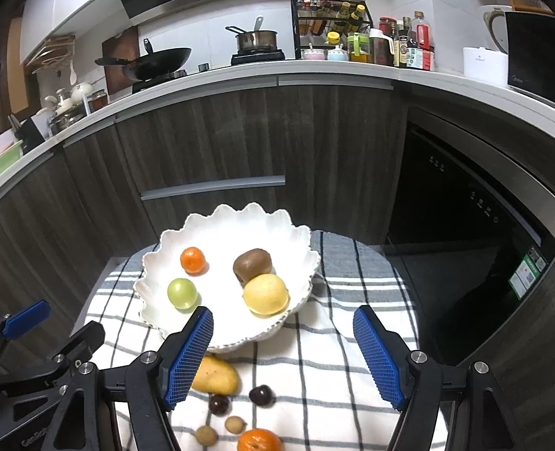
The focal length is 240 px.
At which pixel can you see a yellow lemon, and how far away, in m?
[266, 293], 0.295 m

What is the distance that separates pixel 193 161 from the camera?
770 mm

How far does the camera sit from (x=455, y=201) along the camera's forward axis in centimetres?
43.1

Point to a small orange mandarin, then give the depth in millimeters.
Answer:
[193, 260], 377 millimeters

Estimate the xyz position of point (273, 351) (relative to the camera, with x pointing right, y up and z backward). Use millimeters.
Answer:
(-6, -166, -283)

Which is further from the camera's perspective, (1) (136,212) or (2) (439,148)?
(1) (136,212)

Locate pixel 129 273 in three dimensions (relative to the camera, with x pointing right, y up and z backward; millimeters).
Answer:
(-309, -93, -420)

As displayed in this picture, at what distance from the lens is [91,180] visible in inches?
30.90

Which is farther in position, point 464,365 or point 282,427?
point 464,365

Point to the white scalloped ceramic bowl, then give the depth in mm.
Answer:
[225, 227], 442 mm

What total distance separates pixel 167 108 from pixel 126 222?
56.2cm

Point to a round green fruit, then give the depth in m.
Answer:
(182,293), 0.316 m

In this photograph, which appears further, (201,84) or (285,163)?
(285,163)

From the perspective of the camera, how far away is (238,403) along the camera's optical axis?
0.739ft

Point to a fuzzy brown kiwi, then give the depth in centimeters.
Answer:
(252, 264), 33.7 centimeters

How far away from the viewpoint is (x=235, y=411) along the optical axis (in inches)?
8.53

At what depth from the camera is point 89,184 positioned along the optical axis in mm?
797

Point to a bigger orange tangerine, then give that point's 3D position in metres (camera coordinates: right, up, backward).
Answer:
(259, 446), at (-0.020, -0.214, -0.156)

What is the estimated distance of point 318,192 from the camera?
83.4 centimetres

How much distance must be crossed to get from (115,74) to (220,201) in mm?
1107

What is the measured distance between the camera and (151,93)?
59.3 cm

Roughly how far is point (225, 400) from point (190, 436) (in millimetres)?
72

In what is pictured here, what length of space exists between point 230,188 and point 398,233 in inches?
24.61
